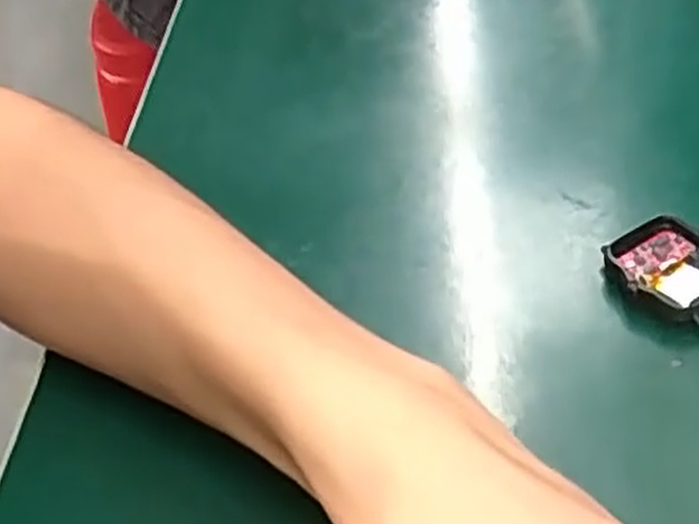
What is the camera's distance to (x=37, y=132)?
1.102 ft

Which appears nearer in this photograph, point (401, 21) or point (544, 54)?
point (544, 54)

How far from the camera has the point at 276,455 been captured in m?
0.245

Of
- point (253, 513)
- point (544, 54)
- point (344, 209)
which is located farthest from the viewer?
point (544, 54)

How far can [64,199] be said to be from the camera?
12.06 inches

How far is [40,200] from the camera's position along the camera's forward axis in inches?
12.10

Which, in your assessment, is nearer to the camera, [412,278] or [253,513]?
[253,513]

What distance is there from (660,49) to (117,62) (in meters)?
0.925

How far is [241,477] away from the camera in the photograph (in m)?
0.273

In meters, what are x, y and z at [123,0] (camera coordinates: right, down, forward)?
(-0.267, -0.314, 1.085)

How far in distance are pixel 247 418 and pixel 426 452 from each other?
0.059 metres

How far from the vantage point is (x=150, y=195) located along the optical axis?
30.7 centimetres

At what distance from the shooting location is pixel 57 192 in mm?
309

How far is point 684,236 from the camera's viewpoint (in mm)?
315

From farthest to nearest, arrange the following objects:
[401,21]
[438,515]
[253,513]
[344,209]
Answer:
[401,21] > [344,209] > [253,513] > [438,515]

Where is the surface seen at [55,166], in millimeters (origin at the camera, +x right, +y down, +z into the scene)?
(-101, -33, 317)

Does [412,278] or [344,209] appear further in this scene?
[344,209]

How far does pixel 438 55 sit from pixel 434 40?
14 mm

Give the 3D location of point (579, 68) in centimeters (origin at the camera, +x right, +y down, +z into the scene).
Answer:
(11.4, -9.5, 42.1)

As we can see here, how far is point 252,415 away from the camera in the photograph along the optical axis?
24.6 cm

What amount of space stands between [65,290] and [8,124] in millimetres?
84

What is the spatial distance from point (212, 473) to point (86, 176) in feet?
0.368

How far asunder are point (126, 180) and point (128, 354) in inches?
2.51
